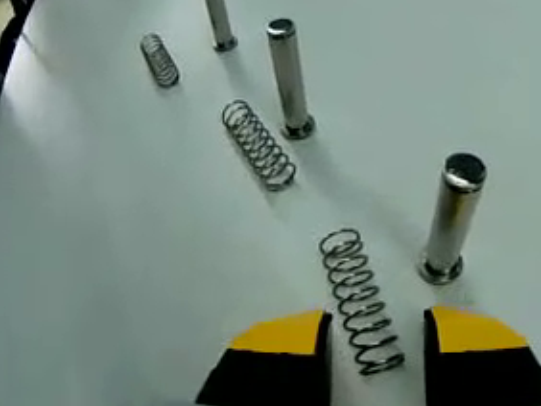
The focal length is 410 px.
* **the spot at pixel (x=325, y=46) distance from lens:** 231 mm.
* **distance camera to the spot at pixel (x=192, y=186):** 185 mm.
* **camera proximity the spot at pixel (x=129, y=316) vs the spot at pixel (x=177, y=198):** The spot at pixel (x=129, y=316).
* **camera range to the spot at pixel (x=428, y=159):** 167 mm.
